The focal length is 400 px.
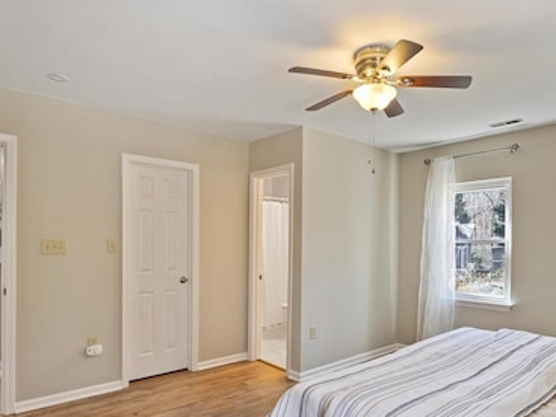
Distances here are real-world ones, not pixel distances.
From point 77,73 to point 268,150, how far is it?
1868mm

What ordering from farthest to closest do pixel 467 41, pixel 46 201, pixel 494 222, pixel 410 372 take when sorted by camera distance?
pixel 494 222
pixel 46 201
pixel 467 41
pixel 410 372

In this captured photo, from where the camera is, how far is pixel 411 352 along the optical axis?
222cm

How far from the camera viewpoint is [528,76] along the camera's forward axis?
262 cm

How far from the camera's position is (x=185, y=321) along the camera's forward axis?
157 inches

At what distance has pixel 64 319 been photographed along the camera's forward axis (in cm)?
332

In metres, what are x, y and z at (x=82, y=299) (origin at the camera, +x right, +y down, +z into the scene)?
(-1.61, 0.78, 3.43)

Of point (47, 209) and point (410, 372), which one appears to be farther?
point (47, 209)

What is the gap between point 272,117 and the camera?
367 centimetres

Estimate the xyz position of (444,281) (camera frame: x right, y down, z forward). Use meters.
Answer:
(1.82, 0.80, 4.11)

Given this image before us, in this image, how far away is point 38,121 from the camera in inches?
132

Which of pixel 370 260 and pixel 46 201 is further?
pixel 370 260

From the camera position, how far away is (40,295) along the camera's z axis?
3.25 metres

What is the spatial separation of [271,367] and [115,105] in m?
2.85

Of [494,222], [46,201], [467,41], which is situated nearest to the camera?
[467,41]

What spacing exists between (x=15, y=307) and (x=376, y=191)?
357cm

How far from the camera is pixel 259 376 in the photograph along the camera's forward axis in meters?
3.76

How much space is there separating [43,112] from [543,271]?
4.49 meters

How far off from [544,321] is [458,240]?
1.16m

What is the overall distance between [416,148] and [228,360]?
10.5ft

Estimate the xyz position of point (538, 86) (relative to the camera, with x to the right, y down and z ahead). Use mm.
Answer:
(1868, -857, 2773)

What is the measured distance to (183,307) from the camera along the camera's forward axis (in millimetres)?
4001

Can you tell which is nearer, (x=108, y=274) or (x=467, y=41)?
(x=467, y=41)
